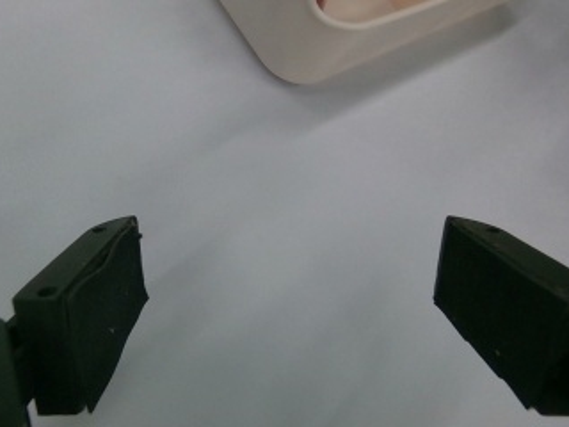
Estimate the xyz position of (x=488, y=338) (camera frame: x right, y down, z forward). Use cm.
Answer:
(4.2, 2.6, 8.4)

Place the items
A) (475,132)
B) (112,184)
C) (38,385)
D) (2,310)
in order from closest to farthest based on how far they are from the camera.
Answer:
(38,385)
(2,310)
(112,184)
(475,132)

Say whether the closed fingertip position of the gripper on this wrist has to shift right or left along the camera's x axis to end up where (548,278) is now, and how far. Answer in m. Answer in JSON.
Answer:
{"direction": "right", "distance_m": 0.048}

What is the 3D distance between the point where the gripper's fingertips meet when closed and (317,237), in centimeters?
6.0

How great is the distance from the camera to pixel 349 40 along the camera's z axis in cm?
15.9

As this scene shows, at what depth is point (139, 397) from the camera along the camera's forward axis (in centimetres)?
12.8

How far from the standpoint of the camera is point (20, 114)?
0.140 m

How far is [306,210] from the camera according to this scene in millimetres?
175

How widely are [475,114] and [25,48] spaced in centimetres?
23.3

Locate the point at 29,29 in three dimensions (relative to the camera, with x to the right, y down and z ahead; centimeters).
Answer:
(-10.7, -7.7, 15.2)

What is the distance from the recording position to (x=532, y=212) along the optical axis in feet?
0.744

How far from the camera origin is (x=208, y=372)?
0.457 feet

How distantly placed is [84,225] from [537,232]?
9.05 inches

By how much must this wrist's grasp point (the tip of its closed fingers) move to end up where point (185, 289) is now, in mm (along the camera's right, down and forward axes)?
(-37, 21, 31)

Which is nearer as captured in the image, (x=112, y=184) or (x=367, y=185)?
(x=112, y=184)

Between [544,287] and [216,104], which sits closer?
[544,287]

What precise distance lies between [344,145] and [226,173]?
0.205 ft

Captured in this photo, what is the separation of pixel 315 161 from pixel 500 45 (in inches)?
6.77

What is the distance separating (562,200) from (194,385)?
0.757ft

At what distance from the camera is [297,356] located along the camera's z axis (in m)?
0.154

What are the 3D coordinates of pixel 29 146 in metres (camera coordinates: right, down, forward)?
(-0.097, -0.025, 0.138)

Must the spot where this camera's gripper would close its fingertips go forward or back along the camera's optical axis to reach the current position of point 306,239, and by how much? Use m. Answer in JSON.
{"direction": "forward", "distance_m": 0.056}

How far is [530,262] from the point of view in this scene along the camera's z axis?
0.078 metres

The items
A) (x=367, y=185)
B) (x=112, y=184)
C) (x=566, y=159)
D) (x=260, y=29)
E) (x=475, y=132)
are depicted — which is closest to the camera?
(x=112, y=184)

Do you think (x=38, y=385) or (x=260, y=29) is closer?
(x=38, y=385)

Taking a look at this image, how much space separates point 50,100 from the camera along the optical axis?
146 mm

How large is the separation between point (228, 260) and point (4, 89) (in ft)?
0.363
